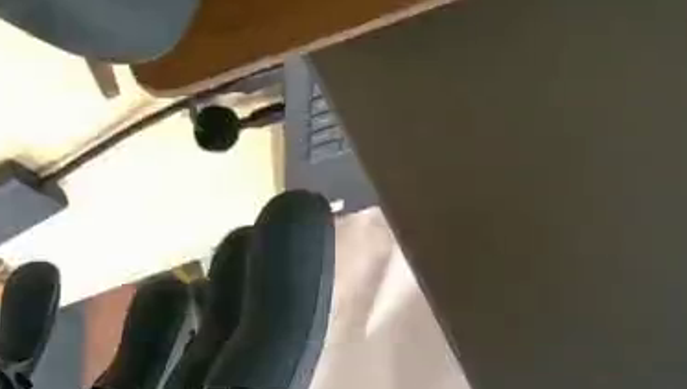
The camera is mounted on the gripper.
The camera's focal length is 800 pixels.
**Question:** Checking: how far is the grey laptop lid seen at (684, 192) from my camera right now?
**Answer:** Estimated at 32 centimeters.

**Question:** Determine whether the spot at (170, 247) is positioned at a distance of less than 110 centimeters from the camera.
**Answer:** Yep.

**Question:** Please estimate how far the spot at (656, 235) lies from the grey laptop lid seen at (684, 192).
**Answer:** It comes to 2 centimeters.

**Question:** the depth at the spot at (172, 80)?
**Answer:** Estimated at 17 centimeters.

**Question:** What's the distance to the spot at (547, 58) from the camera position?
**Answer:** Its depth is about 36 centimeters.

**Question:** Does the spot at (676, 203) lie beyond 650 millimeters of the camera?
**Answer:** Nope.

